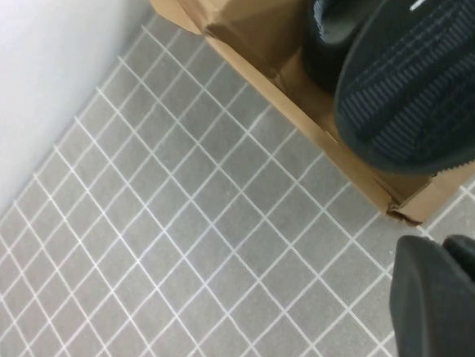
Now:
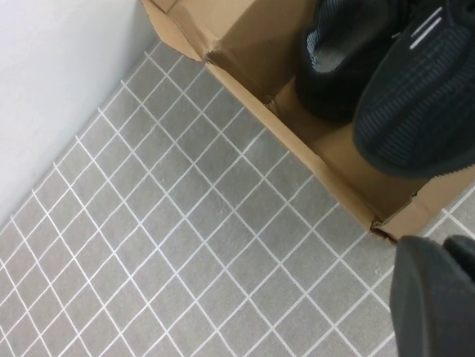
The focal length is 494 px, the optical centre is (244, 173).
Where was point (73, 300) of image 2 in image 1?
[81, 284]
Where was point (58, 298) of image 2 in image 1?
[66, 282]
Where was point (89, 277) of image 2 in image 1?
[96, 262]
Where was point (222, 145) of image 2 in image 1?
[227, 123]
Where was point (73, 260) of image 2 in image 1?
[79, 244]
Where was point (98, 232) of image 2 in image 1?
[103, 216]
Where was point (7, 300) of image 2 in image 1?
[15, 285]
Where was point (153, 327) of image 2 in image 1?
[163, 311]
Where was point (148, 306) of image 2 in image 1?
[157, 290]
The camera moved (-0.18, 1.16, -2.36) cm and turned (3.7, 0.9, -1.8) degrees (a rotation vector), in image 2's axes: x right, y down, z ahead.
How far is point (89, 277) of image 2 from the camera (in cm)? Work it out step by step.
In image 1: (96, 262)
Lens distortion: small
Corrected for the turn = (96, 262) rotated by (-3.7, -0.9, 1.8) degrees = (82, 291)
Parallax in y = 291 − 277 = 14 px
Pixels from centre = 291 − 173 = 118 px
Depth = (focal length × move down − pixels from centre × move ahead) / parallax = (494 × 1.16 − 118 × (-2.36)) / 14 = (573.04 − (-278.48)) / 14 = 851.52 / 14 = 60.8 cm
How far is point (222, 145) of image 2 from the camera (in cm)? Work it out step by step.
In image 1: (227, 123)
Lens distortion: small
Corrected for the turn = (227, 123) rotated by (-3.7, -0.9, 1.8) degrees = (220, 154)
Parallax in y = 154 − 145 = 9 px, too small to triangulate
Estimated depth ≈ 56.5 cm
